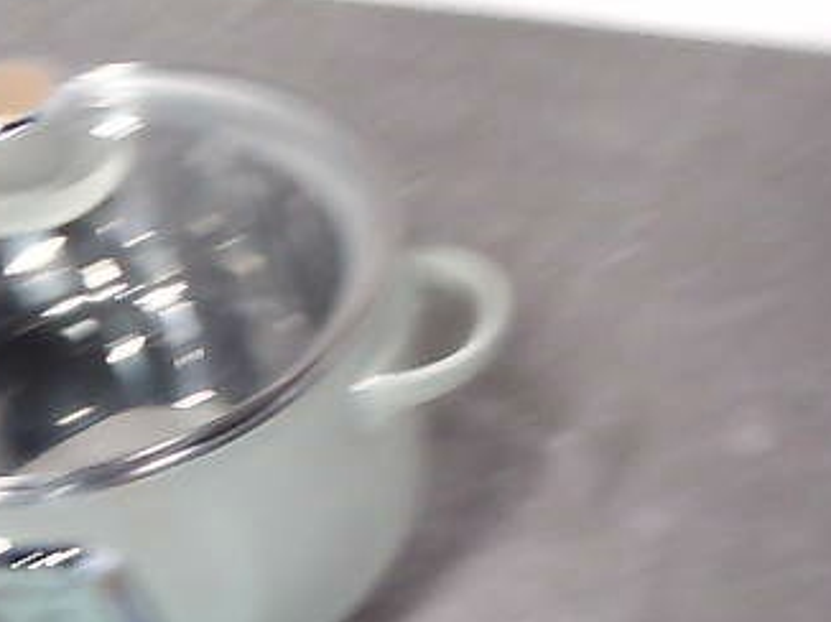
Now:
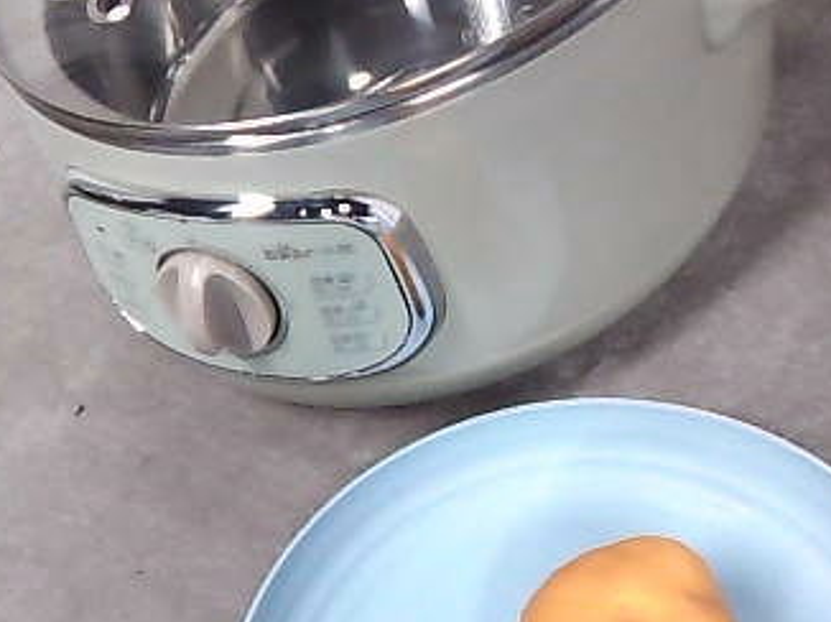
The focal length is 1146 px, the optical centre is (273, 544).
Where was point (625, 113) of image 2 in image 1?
[309, 482]
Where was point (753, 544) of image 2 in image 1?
out of view
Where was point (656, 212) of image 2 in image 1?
[341, 558]
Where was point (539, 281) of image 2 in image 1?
[243, 616]
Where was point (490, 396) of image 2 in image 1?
out of view
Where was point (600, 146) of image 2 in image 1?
[289, 507]
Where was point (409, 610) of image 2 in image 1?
out of view
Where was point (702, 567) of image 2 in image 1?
out of view
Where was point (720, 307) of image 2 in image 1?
out of view
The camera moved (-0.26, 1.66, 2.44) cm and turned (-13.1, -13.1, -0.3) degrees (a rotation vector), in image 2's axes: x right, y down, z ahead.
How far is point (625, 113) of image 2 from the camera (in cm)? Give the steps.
Same point in image 1: (309, 482)
Lens distortion: small
Corrected for the turn = (309, 482) rotated by (13.1, 13.1, 0.3) degrees = (587, 204)
Disparity in y = 204 − 113 = 91 px
Pixels from centre = 204 − 544 = -340 px
Depth = (focal length × move down − pixels from centre × move ahead) ÷ disparity = (1146 × 1.66 − (-340) × 2.44) ÷ 91 = (1902.36 − (-829.6)) ÷ 91 = 2731.96 ÷ 91 = 30.0 cm
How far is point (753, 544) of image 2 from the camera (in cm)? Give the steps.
Same point in image 1: out of view, so can't triangulate
Depth ≈ 33.6 cm
